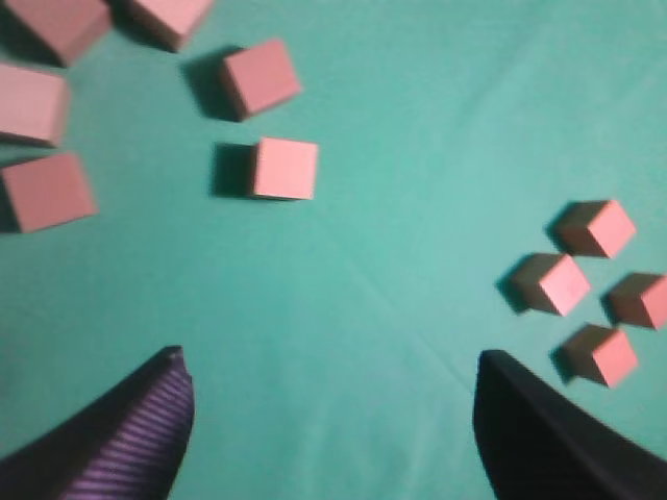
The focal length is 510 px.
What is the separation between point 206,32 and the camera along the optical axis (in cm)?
28.3

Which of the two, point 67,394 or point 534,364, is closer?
point 67,394

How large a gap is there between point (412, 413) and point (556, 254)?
0.141 meters

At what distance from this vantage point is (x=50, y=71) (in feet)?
0.847

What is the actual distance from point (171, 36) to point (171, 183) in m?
0.075

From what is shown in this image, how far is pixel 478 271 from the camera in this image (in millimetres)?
348

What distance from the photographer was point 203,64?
11.12 inches

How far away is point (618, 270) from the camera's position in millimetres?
390

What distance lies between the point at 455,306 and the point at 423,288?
0.028 m

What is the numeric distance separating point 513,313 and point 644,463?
11.65 inches

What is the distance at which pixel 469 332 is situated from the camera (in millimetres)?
347

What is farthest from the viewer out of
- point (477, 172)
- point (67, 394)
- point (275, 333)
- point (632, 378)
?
point (632, 378)

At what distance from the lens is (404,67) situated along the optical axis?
0.325 metres

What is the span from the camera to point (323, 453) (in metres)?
0.315

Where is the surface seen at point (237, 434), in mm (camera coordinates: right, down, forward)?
(-57, 117, 296)

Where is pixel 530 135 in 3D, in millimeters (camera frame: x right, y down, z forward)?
(137, -67, 360)

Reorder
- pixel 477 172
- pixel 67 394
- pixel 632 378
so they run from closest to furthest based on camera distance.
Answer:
1. pixel 67 394
2. pixel 477 172
3. pixel 632 378

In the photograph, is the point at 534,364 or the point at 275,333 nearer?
the point at 275,333

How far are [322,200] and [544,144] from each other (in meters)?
0.170

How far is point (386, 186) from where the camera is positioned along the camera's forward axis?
0.324 m

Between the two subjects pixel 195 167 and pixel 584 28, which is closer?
pixel 195 167

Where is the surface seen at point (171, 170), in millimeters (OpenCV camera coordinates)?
(-89, -33, 278)

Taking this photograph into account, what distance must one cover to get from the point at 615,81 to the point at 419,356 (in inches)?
9.88
